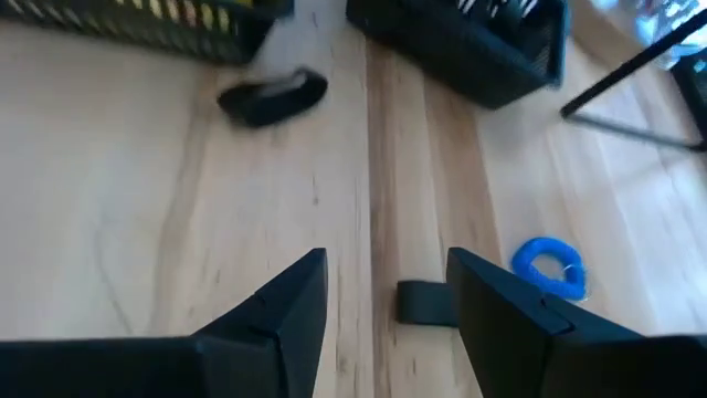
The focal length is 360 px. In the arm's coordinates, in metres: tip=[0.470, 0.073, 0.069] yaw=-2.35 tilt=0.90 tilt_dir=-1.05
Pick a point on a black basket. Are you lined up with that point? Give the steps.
Black basket: at (460, 53)
Going straight down, the gripper lands at: (334, 305)
Offset right in the image ≈ 0.067 m
Offset up in the image ≈ 0.156 m
Image right, in the arm's axes = (cos(yaw), sin(yaw)) = (cos(-2.35), sin(-2.35)) = (-0.703, -0.711)
Image up, in the arm's axes = (-sin(yaw), cos(yaw)) = (0.711, -0.703)
Move = offset right * image right + offset up * image up = 0.067 * (-0.703, -0.711) + 0.156 * (0.711, -0.703) = (0.064, -0.157) m
Target = tip + move = (0.470, 0.073) + (0.064, -0.157) = (0.534, -0.084) m
Distance to move = sqrt(0.064^2 + (-0.157)^2) = 0.170 m
Lined up (within 0.02 m)? 0.170 >= 0.02, so no
